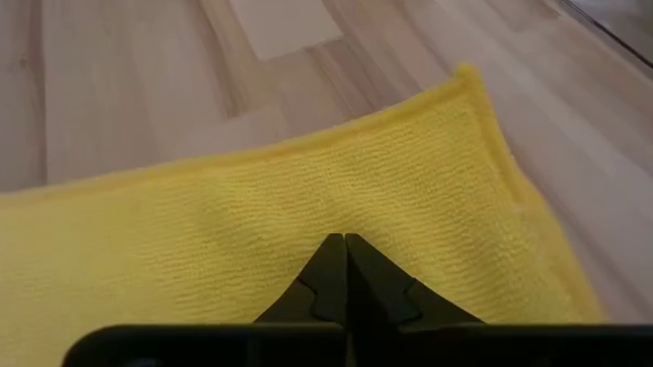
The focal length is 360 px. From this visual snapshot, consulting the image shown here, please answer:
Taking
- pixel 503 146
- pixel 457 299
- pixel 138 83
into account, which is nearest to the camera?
pixel 457 299

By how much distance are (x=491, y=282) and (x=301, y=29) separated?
0.13 metres

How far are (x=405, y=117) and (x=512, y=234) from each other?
5.5 centimetres

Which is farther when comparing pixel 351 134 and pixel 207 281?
pixel 351 134

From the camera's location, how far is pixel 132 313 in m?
0.10

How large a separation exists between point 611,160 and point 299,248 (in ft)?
0.37

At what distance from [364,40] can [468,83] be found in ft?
0.16

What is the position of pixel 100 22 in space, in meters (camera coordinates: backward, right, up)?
(-0.171, -0.111, 0.079)

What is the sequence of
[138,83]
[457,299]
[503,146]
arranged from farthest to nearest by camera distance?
[138,83], [503,146], [457,299]

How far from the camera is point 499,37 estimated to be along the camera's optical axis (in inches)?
6.26

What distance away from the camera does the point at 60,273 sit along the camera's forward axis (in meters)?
0.11

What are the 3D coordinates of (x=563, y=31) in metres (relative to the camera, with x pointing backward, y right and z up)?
(-0.160, 0.104, 0.067)

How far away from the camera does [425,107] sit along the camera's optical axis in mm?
139

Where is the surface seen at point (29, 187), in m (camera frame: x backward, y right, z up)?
(-0.125, -0.108, -0.001)

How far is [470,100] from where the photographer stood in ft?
0.46

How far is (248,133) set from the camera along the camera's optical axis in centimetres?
13.5

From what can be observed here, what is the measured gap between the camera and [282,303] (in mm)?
64

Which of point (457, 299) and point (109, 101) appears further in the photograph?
point (109, 101)

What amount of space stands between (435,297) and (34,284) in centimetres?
11.8

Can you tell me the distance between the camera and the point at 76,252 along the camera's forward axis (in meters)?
0.11

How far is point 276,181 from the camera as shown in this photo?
0.12 metres

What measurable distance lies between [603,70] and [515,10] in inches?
1.83

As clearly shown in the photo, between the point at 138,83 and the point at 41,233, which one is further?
the point at 138,83
